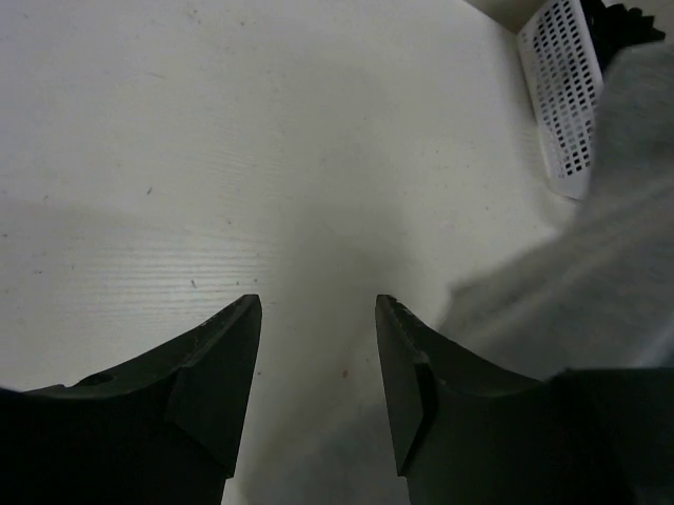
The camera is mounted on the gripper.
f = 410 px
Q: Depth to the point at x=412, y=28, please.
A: The camera is 48.5 centimetres from the point at x=412, y=28.
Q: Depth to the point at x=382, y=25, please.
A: The camera is 45.1 centimetres from the point at x=382, y=25.
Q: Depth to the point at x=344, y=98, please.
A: The camera is 38.5 centimetres from the point at x=344, y=98.
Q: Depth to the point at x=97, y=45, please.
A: The camera is 26.2 centimetres from the point at x=97, y=45.
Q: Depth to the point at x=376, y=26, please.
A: The camera is 44.4 centimetres from the point at x=376, y=26.
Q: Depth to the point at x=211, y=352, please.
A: The camera is 9.4 centimetres from the point at x=211, y=352.
